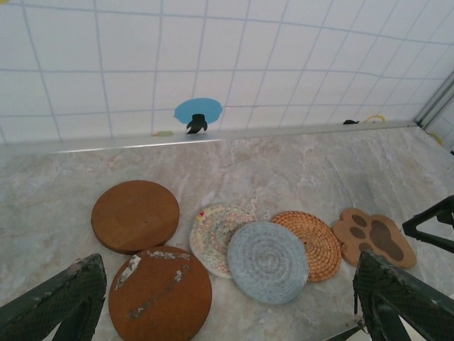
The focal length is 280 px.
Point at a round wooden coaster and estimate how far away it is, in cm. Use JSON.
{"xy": [136, 214], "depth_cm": 35.7}
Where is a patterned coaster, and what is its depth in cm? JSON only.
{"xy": [215, 226], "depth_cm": 37.3}
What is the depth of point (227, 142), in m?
0.511
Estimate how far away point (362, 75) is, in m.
0.580
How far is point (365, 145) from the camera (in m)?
0.594
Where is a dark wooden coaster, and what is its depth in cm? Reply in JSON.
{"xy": [360, 231], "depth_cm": 41.8}
